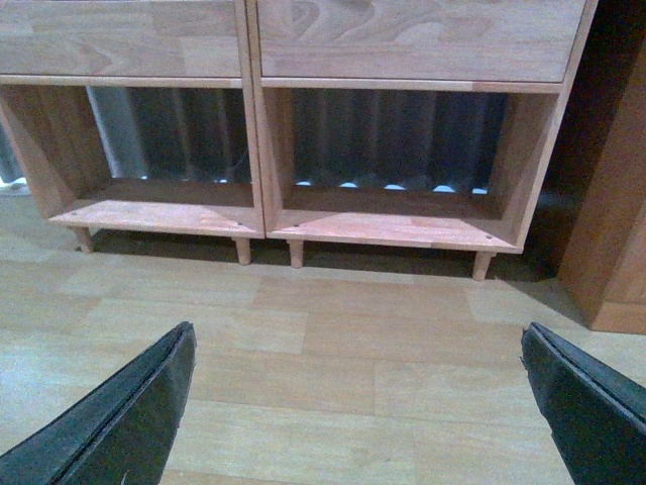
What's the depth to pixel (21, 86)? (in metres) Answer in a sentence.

In camera coordinates, pixel (21, 86) has a depth of 0.914m.

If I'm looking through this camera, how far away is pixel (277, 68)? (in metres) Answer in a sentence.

Pixel (277, 68) has a depth from the camera of 0.771m.

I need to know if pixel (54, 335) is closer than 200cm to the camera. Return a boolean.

True

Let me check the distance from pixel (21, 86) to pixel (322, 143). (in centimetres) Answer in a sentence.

Pixel (21, 86) and pixel (322, 143) sit about 72.8cm from each other.

